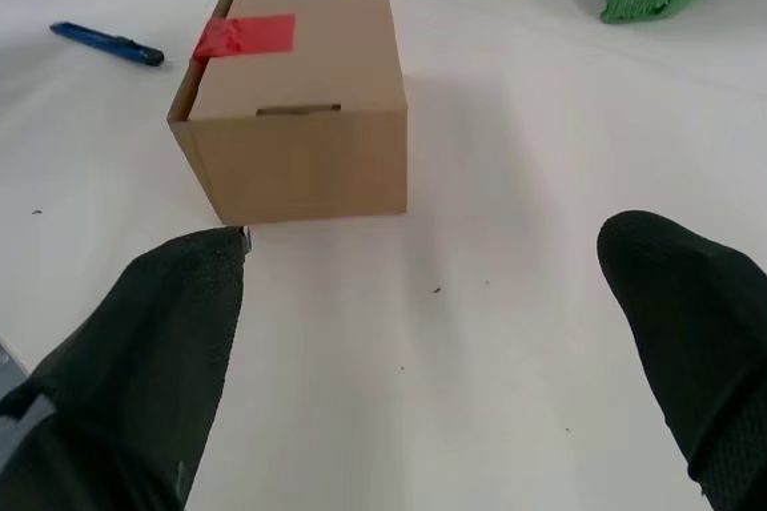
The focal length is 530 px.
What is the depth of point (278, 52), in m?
0.248
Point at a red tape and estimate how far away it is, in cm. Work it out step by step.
Pixel: (260, 35)
Endpoints: (200, 39), (293, 33)
Span in pixels = √((293 − 200)² + (39 − 33)²) = 93 px
Real span ≈ 4.5 cm
Depth = focal length × real span / span in pixels = 530 × 4.5 / 93 = 25.6 cm
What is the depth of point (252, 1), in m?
0.291
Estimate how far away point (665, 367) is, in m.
0.079
